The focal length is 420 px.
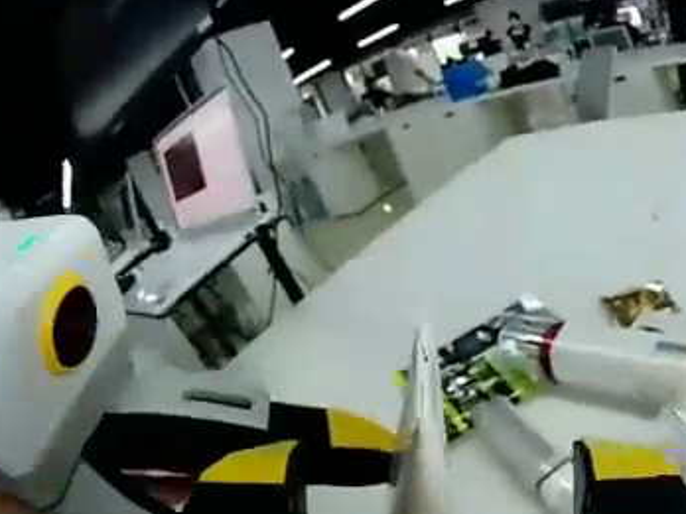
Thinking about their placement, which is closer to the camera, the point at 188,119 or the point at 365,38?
the point at 188,119

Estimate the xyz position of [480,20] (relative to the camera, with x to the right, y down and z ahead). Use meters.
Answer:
(1.642, -3.153, 4.667)

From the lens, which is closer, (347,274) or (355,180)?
(347,274)

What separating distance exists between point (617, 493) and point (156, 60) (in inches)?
28.47

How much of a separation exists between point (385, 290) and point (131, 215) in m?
1.112

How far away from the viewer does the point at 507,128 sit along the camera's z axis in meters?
2.587

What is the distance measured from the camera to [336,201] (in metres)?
4.032

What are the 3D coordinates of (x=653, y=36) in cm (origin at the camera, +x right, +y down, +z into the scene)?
(293.1, -229.0, 287.5)

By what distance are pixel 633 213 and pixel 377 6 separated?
5.554m

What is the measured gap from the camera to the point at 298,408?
6.10 inches

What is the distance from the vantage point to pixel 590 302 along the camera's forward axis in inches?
13.48

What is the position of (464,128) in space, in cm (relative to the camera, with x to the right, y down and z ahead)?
(76.2, -84.2, 255.0)

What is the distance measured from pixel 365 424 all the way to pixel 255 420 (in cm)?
4.3

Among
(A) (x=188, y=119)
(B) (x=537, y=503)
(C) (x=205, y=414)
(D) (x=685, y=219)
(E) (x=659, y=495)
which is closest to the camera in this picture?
(E) (x=659, y=495)

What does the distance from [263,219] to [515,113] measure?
95.75 inches

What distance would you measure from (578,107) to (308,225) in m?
3.078

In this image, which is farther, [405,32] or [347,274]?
[405,32]

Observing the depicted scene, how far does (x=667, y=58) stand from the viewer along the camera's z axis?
1634 mm

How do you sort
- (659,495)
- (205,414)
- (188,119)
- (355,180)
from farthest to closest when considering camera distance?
(355,180), (188,119), (205,414), (659,495)

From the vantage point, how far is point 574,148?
77.0cm

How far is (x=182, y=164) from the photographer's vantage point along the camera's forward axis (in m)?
0.822

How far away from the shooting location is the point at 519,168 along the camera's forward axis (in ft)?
2.637

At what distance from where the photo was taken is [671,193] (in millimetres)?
426
